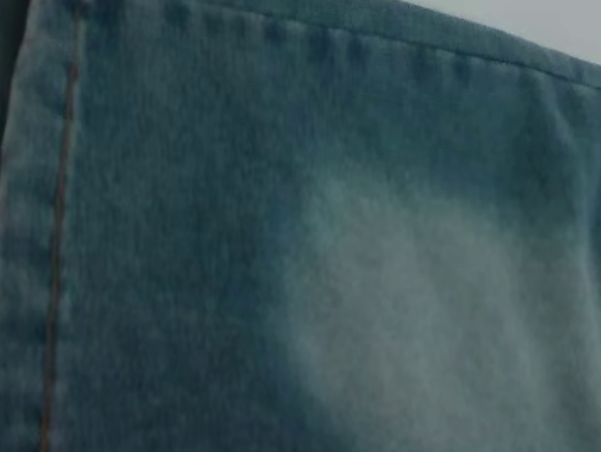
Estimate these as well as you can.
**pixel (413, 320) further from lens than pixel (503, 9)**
No.

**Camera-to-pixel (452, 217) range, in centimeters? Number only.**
33.7

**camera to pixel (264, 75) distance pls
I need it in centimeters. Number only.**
30.1

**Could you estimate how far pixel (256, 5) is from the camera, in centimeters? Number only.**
30.7

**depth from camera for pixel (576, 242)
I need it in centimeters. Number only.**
37.9

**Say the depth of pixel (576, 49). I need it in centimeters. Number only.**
43.2

